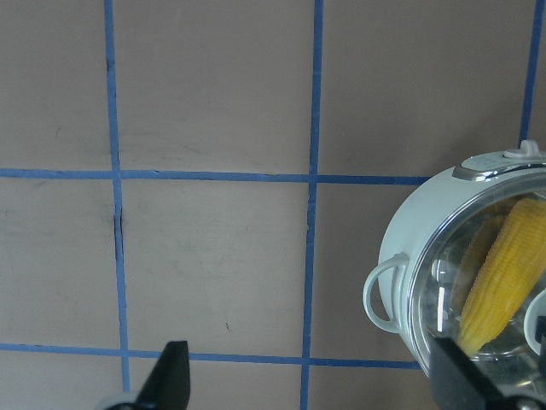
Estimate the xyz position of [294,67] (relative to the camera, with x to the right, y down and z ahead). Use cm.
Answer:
(2.1, -15.6, 45.1)

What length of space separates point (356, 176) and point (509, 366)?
26.1 cm

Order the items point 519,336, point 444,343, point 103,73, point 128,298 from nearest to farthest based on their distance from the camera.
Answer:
point 444,343 < point 519,336 < point 103,73 < point 128,298

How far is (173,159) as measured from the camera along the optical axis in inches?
18.73

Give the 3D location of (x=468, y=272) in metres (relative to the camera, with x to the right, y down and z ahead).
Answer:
(0.215, 0.076, 0.442)

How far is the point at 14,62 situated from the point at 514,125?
1.935 feet

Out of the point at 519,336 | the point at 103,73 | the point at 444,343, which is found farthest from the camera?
the point at 103,73

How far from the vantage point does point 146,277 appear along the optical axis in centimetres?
50.3

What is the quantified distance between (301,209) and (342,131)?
0.341 ft

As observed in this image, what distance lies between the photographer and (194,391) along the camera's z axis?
1.731ft

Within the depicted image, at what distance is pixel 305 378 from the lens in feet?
1.70

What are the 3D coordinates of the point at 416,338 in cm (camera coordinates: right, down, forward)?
(12.6, 12.1, 35.4)

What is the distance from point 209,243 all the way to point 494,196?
316 millimetres

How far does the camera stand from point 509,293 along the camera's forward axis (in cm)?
39.0

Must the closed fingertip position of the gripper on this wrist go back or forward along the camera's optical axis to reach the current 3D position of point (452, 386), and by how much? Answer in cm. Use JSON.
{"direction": "back", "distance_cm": 3.4}

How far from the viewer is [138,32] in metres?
0.45

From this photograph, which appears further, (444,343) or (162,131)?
(162,131)

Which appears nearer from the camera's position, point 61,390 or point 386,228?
point 386,228

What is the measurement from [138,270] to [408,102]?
1.267 feet

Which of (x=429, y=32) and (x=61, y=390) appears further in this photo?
(x=61, y=390)

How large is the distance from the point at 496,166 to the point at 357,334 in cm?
26.5

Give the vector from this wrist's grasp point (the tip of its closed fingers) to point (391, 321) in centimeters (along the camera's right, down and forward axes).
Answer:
(9.7, 5.3, 21.6)

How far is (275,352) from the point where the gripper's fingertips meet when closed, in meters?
0.38

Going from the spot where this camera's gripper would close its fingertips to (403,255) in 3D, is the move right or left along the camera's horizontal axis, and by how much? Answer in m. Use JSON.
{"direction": "right", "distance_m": 0.106}

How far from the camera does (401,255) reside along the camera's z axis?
36.5cm

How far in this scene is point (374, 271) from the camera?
0.36m

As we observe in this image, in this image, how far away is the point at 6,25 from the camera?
1.504 ft
